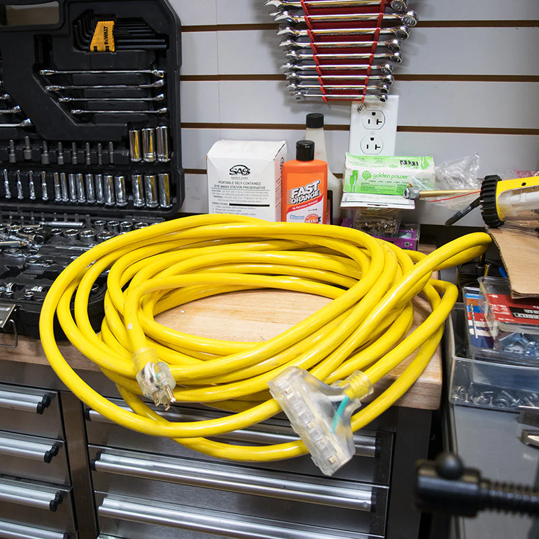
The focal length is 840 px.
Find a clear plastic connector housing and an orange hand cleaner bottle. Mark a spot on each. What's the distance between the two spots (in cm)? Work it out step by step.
Clear plastic connector housing: pixel (321, 412), depth ≈ 89.6 cm
Orange hand cleaner bottle: pixel (304, 186), depth ≈ 129.1 cm
Gap in the image plane ≈ 28.1 cm
Depth gap = 129.1 - 89.6 = 39.5 cm
Total distance = √(gap in the image plane² + depth gap²) = √(28.1² + 39.5²) = 48.5 cm
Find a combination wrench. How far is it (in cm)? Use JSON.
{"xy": [349, 17], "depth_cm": 130.0}
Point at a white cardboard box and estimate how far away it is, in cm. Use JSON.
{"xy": [246, 178], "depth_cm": 132.0}
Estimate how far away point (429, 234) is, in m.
1.45
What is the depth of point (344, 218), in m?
1.42
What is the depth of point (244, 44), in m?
1.39
